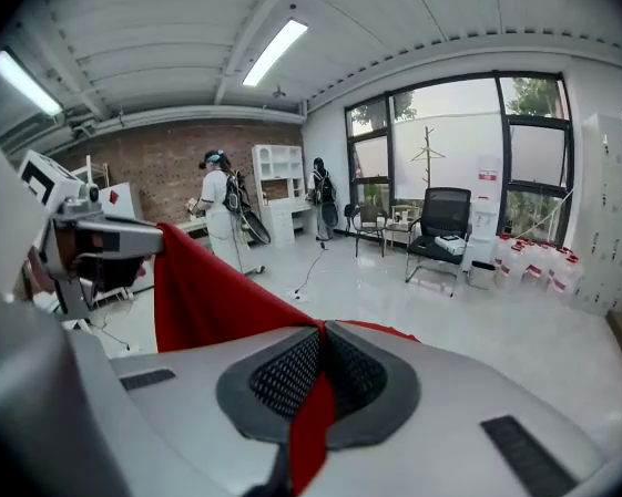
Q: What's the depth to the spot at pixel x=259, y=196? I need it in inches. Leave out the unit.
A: 120.3
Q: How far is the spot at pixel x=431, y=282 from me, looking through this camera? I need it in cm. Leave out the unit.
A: 145.2
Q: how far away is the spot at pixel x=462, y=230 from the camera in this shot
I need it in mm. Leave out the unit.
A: 1203
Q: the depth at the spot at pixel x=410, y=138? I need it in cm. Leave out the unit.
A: 196.0
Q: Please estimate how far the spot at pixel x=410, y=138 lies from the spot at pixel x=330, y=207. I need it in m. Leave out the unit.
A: 1.787
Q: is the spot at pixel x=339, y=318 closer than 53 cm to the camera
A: no
